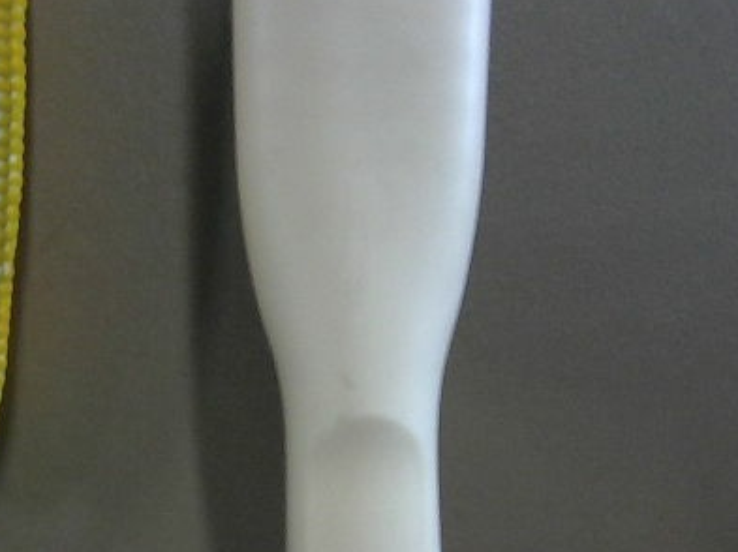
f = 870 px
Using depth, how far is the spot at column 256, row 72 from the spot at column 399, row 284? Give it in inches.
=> I'd say 1.6 in.
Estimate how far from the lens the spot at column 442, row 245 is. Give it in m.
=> That's 0.137 m.
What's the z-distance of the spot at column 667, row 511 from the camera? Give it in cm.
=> Looks like 23.3 cm.
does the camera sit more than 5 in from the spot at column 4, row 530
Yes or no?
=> Yes.
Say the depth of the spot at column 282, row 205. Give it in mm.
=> Looks like 135 mm.
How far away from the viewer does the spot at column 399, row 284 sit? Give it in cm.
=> It's roughly 13.4 cm from the lens.
